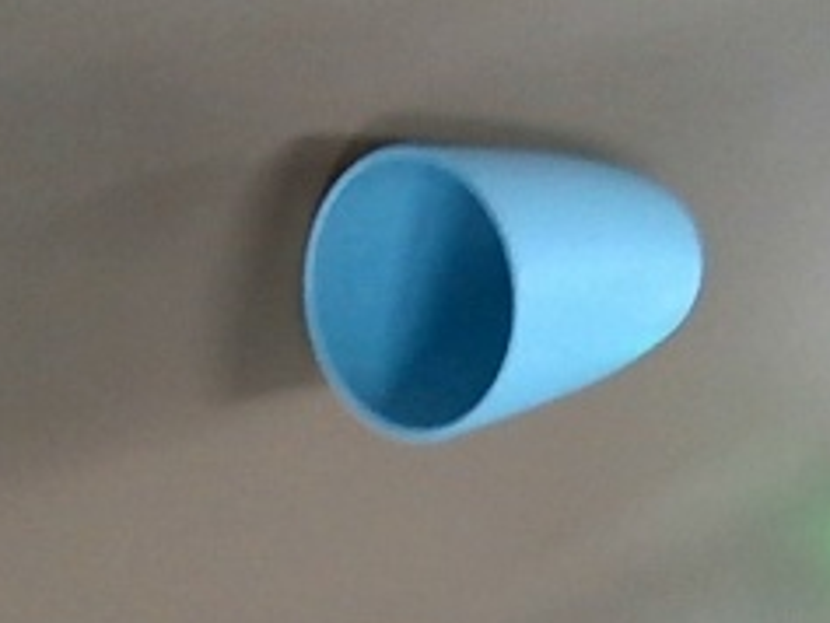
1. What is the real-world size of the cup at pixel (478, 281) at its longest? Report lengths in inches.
4.5 in
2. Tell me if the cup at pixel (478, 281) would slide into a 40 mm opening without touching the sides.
no
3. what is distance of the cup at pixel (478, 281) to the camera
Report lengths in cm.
39.3 cm
